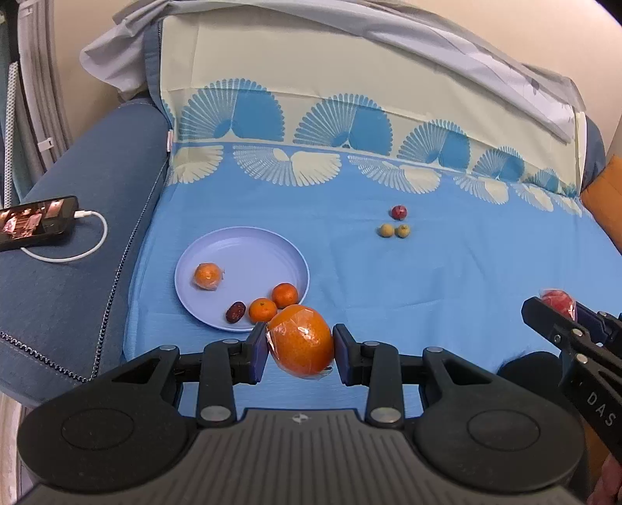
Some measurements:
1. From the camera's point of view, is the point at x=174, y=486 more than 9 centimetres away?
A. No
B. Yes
A
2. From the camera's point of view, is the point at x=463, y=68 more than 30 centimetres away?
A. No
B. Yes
B
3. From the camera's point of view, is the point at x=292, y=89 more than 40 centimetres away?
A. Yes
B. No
A
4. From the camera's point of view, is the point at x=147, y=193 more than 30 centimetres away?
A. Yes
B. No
A
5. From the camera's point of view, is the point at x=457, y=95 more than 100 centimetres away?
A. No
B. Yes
A
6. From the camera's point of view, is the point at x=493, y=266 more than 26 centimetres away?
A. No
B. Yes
B
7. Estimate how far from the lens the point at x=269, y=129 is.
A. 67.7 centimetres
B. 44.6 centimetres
A
